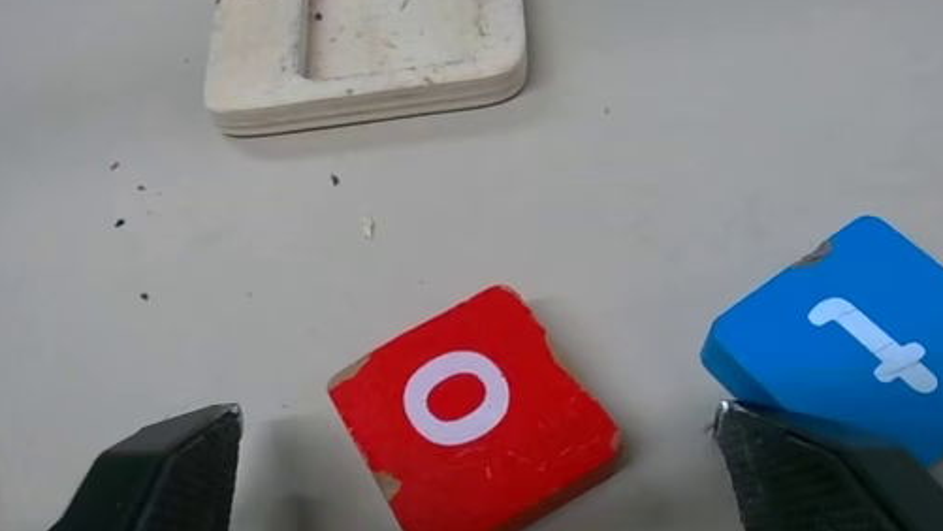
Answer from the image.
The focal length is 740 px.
Prompt: Would a gripper moving from the top red block at (479, 435) to the blue block at (866, 337) need to go leftward in the frame?
Response: No

Prompt: If a card slides sideways across the lens and the top red block at (479, 435) is still visible after the blue block at (866, 337) is hidden, which side did the card come from, left or right?
Response: Right

